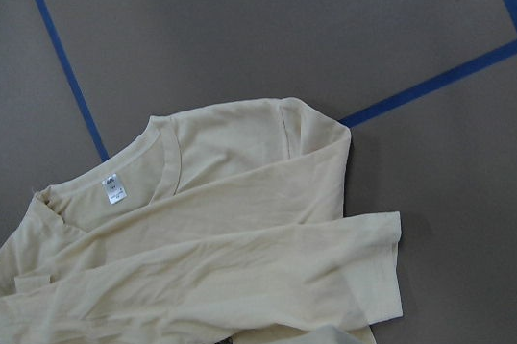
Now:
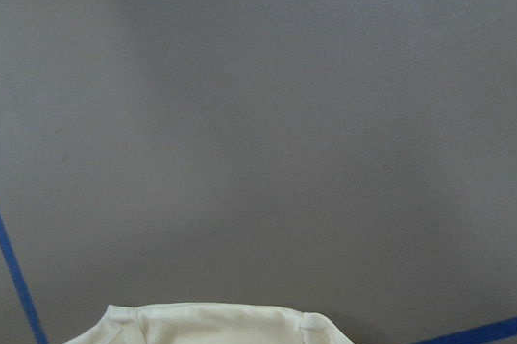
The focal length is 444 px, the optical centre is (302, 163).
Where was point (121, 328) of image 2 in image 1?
[159, 132]
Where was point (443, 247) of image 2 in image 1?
[373, 42]
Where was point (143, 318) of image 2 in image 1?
[175, 120]
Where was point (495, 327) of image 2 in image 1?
[409, 92]
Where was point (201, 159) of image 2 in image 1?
[209, 6]
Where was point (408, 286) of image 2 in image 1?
[352, 73]
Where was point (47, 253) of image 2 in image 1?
[105, 90]
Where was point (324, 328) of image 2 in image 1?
[297, 108]
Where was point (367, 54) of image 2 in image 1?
out of view
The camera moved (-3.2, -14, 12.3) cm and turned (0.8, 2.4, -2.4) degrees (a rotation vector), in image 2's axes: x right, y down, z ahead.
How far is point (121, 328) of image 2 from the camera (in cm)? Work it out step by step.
In image 1: (159, 132)
Lens distortion: small
With the camera's turn undone = (159, 132) rotated by (-0.8, -2.4, 2.4) degrees = (140, 131)
Parallax in y = 131 - 328 = -197 px
Pixels from centre = 131 - 163 = -32 px
Depth = (focal length * move down - pixels from centre * move ahead) / parallax = (444 * (-14) - (-32) * 12.3) / (-197) = (-6216 - (-393.6)) / (-197) = -5822.4 / (-197) = 29.6 cm
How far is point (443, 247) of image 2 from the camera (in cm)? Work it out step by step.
In image 1: (373, 42)
Lens distortion: small
With the camera's turn undone = (373, 42) rotated by (-0.8, -2.4, 2.4) degrees = (359, 52)
Parallax in y = 52 - 247 = -195 px
Pixels from centre = 52 - 163 = -111 px
Depth = (focal length * move down - pixels from centre * move ahead) / parallax = (444 * (-14) - (-111) * 12.3) / (-195) = (-6216 - (-1365.3)) / (-195) = -4850.7 / (-195) = 24.9 cm
